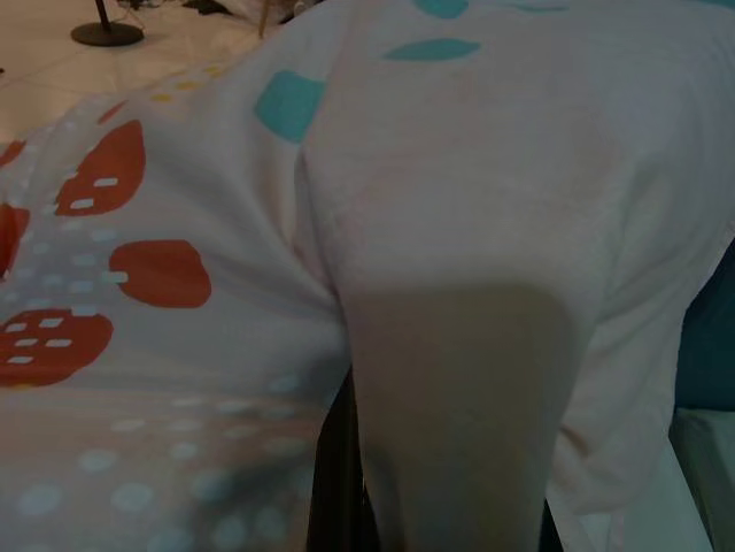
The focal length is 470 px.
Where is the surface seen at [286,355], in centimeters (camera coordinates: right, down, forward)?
(-1.8, 1.9, 10.5)

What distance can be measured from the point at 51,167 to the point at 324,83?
94 mm

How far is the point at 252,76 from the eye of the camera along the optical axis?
0.399 feet

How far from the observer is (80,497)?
86 millimetres

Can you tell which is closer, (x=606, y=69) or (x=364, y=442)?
(x=364, y=442)

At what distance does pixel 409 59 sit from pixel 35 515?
118 mm

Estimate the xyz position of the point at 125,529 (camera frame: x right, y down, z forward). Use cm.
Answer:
(-4.2, 4.6, 8.3)

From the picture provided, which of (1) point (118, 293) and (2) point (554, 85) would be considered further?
(1) point (118, 293)

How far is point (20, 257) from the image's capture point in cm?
13.2

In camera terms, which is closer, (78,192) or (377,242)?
(377,242)

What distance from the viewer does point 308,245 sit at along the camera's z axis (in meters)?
0.10

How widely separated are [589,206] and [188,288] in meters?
0.09

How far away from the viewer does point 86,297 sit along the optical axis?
4.83 inches

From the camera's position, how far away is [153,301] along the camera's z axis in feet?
0.38

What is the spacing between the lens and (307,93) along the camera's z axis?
0.386ft

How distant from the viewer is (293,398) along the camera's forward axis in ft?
0.34

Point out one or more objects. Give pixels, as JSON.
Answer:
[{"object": "pillow", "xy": [459, 286]}]

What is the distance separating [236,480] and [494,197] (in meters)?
0.07
